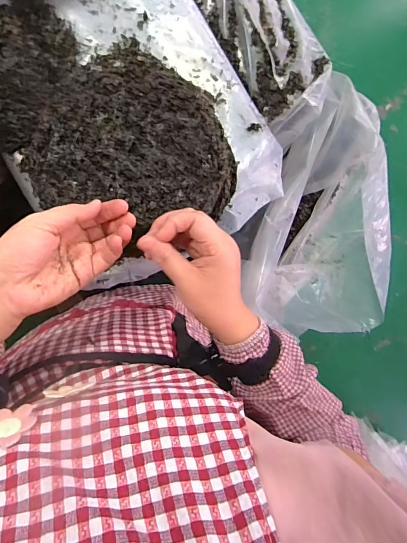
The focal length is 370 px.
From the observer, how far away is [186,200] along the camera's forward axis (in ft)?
1.364

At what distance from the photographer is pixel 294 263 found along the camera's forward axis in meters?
1.026

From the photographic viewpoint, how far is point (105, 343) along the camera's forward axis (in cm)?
44.5

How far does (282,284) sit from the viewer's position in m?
1.008

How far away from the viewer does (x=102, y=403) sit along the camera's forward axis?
0.287 m

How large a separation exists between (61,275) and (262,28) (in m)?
0.548

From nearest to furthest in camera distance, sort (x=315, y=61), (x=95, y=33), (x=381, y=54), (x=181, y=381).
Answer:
1. (x=181, y=381)
2. (x=95, y=33)
3. (x=315, y=61)
4. (x=381, y=54)

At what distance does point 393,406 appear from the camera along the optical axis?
1.489 meters

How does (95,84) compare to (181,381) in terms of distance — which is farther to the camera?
(95,84)

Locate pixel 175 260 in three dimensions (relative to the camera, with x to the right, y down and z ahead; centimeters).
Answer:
(-2.5, -1.0, 33.8)

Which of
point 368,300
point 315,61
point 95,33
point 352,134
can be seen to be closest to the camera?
point 95,33

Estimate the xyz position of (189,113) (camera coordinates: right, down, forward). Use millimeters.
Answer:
(-16, -172, 405)

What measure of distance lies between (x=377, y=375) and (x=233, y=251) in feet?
4.524

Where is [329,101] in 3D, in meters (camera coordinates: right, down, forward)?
(0.314, -0.425, 0.923)

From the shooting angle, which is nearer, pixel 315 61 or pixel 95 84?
pixel 95 84

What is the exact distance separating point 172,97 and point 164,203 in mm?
114

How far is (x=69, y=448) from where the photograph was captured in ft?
0.851

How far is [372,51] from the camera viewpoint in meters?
1.464

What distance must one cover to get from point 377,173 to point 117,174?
25.76 inches

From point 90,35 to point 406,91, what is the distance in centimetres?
139.6

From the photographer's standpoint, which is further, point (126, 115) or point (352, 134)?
point (352, 134)

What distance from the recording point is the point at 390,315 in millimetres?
1504

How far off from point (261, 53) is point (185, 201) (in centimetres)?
37.1
